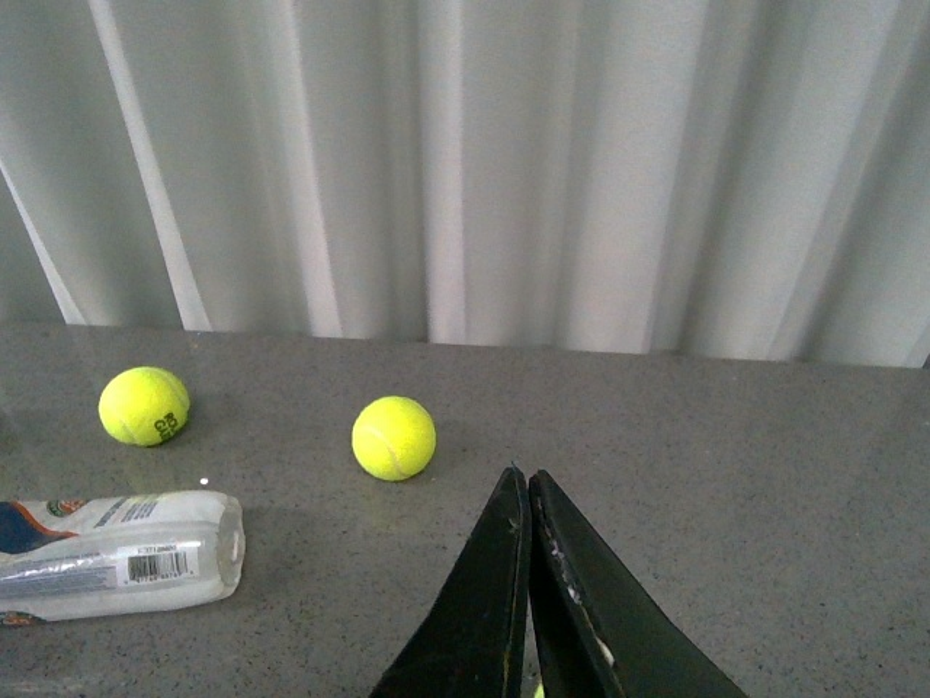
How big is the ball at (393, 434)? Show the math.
True size ≈ 6.7 cm
Endpoints: (393, 396), (393, 480)
Size in the image = 480 - 396 = 84 px
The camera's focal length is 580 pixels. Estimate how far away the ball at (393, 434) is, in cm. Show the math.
Depth = focal length × true size / size in the image = 580 × 6.7 / 84 = 46.3 cm
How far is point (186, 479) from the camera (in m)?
0.481
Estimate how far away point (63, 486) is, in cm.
47.3
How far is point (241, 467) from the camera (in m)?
0.493
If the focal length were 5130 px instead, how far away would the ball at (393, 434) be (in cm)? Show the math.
Depth = focal length × true size / size in the image = 5130 × 6.7 / 84 = 409.2 cm
